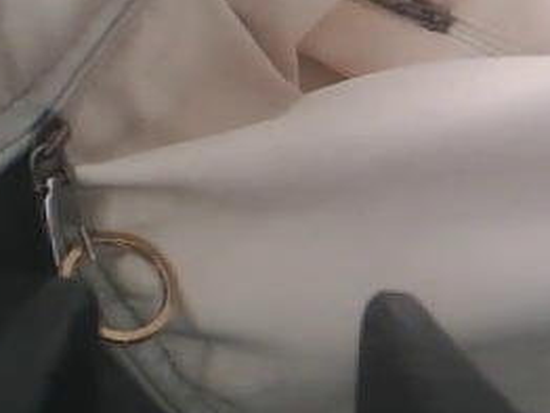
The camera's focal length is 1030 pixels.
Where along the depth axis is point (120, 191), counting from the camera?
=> Depth: 26.1 cm.
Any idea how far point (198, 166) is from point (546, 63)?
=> roughly 8.7 cm
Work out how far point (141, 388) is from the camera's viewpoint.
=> About 28.4 cm.
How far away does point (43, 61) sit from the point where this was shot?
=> That's 24.8 cm.
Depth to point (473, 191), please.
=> About 24.5 cm from the camera.
